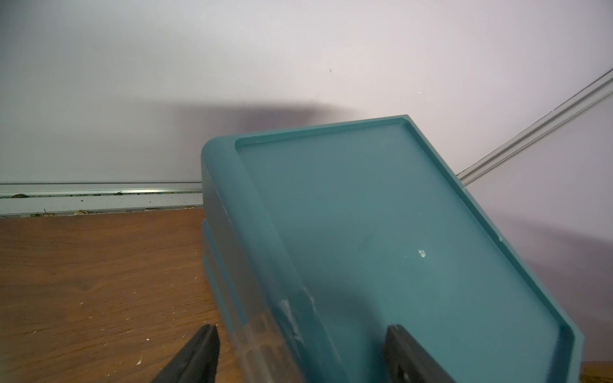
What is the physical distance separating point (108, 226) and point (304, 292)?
30.8 centimetres

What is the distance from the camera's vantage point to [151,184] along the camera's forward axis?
309mm

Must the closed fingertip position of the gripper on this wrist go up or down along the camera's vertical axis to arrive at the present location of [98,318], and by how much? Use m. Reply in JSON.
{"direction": "down", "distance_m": 0.064}

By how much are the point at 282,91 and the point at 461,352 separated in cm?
25.6

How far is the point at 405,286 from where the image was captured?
0.376 ft

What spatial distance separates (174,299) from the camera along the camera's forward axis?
25.9 centimetres

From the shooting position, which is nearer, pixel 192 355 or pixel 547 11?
pixel 192 355

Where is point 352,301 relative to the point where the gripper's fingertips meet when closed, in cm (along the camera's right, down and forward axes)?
(2.1, -0.7, 0.5)

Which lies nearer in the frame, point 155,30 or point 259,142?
point 259,142

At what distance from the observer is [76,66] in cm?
17.4

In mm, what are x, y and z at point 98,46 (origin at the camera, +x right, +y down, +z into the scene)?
(-163, -115, 168)

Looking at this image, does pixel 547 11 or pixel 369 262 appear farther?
pixel 547 11

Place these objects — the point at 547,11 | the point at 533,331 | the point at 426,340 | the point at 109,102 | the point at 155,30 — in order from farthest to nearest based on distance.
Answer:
the point at 547,11, the point at 109,102, the point at 155,30, the point at 533,331, the point at 426,340

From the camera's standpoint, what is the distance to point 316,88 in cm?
25.4

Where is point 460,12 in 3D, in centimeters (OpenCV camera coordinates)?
(16.1, -18.6, 22.4)

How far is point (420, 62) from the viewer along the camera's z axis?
0.862 feet

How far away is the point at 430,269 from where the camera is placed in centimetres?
12.7

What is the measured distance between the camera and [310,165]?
0.422ft

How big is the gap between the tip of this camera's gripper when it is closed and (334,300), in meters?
0.015

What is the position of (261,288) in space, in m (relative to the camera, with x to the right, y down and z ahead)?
(-0.019, 0.034, 0.089)

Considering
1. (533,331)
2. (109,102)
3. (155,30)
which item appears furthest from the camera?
(109,102)

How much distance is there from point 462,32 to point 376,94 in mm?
105

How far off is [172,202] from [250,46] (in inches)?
8.96

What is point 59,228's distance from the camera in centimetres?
25.1

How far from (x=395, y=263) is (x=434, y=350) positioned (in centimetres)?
4.0

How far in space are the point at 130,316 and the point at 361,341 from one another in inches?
10.58

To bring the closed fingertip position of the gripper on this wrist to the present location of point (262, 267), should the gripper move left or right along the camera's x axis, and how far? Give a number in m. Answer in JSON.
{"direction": "left", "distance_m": 0.018}
